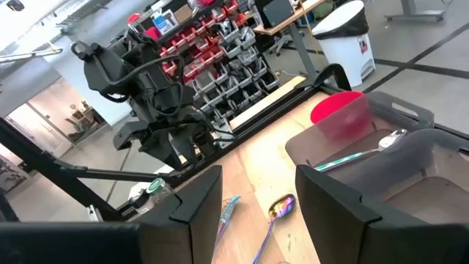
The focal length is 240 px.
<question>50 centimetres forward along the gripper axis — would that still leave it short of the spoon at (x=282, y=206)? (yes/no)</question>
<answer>No</answer>
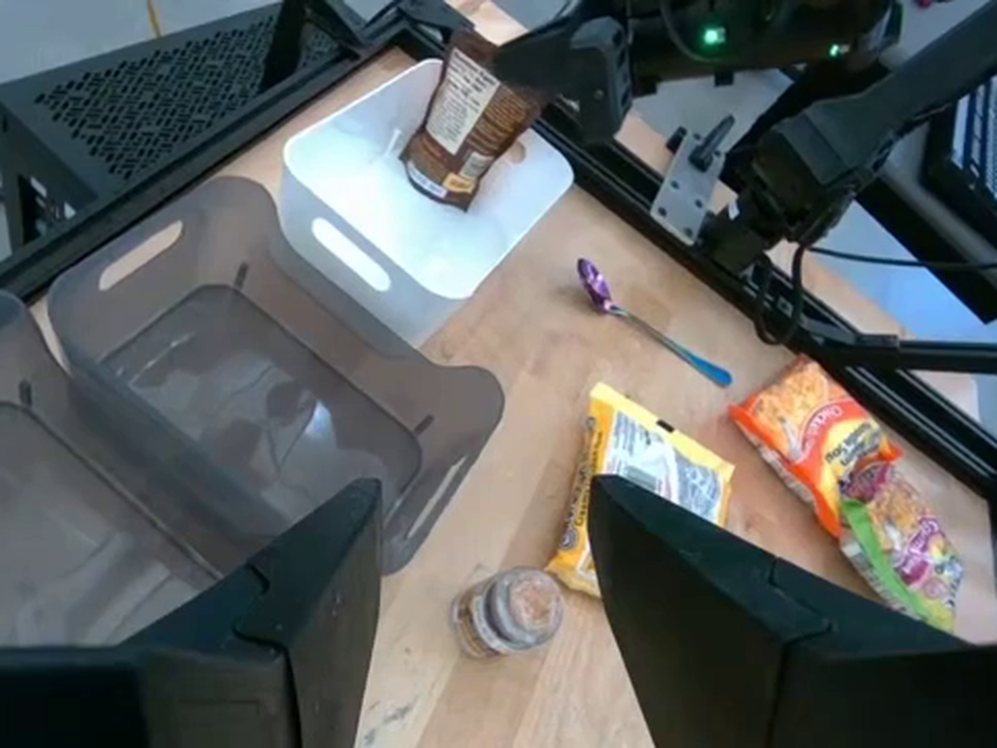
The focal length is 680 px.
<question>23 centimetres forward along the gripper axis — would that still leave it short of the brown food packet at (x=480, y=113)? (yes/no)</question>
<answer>Yes</answer>
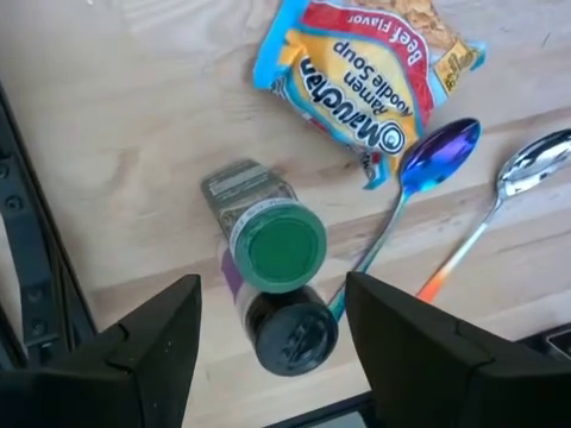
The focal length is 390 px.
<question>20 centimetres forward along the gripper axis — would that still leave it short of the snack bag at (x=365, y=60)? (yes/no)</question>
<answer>No</answer>
